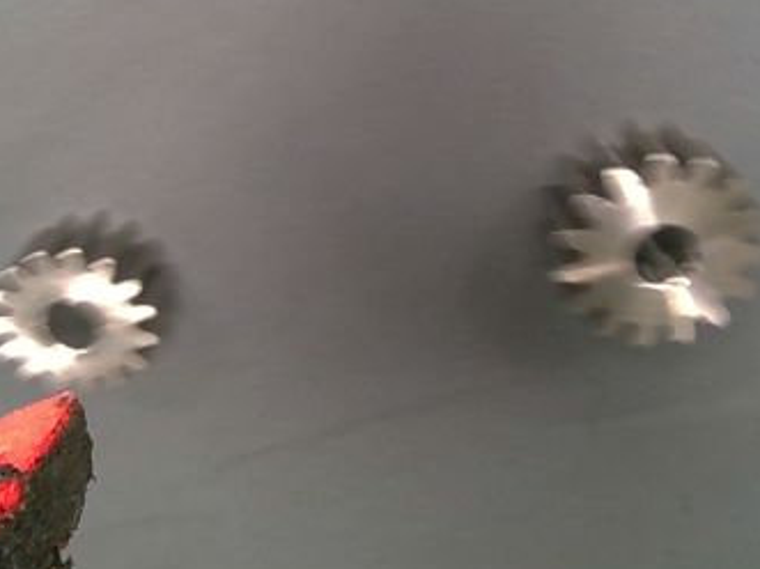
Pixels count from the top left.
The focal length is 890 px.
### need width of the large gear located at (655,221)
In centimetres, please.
5.1

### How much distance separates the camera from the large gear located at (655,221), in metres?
0.212

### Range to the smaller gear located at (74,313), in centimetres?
23.1

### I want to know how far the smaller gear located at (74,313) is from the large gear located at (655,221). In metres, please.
0.150

